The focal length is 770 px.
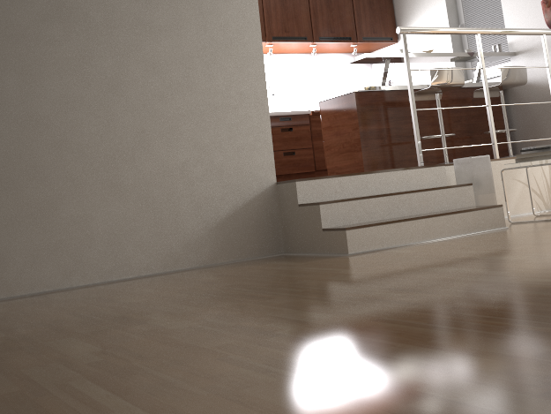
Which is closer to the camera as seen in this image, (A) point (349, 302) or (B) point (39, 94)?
(A) point (349, 302)

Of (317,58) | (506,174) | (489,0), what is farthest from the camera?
(317,58)

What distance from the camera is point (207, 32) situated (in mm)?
4849

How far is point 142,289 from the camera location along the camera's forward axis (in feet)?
12.9

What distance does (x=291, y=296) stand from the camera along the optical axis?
3.00 metres

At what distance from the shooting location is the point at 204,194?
4.81 m

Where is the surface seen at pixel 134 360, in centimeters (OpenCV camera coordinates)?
(-36, 38, 213)

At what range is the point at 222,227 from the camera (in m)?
4.86

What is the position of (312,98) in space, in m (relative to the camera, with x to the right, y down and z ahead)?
(0.45, -1.31, 9.41)

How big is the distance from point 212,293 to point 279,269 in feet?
2.42

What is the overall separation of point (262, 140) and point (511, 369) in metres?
3.58

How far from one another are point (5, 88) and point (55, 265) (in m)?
1.00

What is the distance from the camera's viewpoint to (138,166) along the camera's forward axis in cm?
462

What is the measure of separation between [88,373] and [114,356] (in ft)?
0.65

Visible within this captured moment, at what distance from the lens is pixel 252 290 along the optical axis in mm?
3316

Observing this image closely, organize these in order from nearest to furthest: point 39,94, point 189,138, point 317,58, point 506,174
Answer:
point 39,94 < point 189,138 < point 506,174 < point 317,58

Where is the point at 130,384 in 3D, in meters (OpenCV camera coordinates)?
(-0.32, 0.38, 1.85)

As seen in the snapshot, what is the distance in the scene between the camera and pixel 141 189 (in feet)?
15.2

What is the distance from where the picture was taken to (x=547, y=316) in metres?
2.00

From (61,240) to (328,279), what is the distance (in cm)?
173

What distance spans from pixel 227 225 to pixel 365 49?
5314mm

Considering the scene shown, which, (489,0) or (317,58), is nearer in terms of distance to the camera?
(489,0)

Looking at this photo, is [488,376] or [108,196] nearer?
[488,376]
